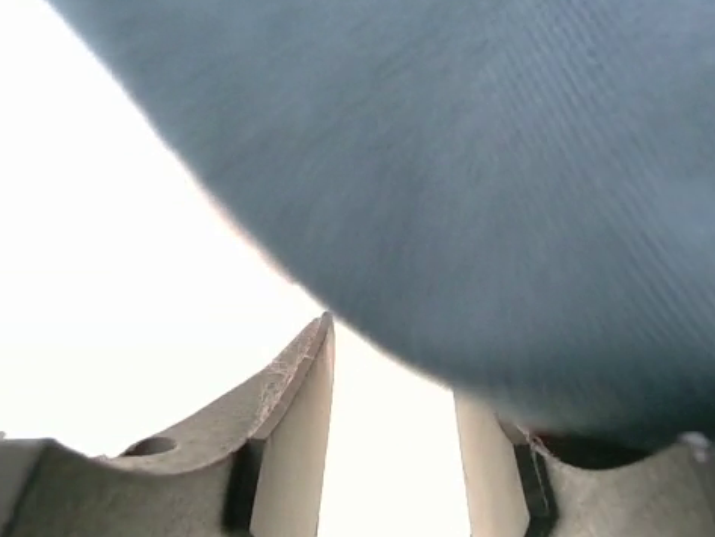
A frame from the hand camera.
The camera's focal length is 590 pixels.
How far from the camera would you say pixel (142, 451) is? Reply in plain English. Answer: 7.4 cm or so.
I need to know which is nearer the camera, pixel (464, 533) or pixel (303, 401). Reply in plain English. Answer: Pixel (303, 401) is closer to the camera.
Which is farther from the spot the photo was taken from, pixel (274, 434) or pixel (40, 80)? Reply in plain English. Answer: The farther one is pixel (40, 80).
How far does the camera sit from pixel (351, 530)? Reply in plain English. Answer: 18.9 cm from the camera.
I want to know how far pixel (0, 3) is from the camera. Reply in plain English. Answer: 18.7 cm or so.
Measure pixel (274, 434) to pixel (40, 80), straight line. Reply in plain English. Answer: My estimate is 16.1 cm.
